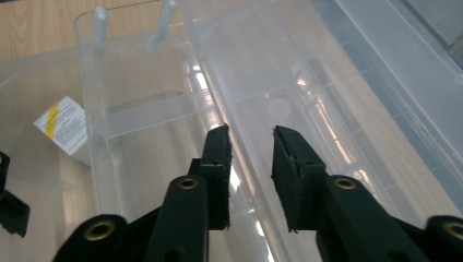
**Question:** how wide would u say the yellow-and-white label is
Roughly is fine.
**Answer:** 4 cm

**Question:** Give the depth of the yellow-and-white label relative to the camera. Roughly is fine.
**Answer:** 25 cm

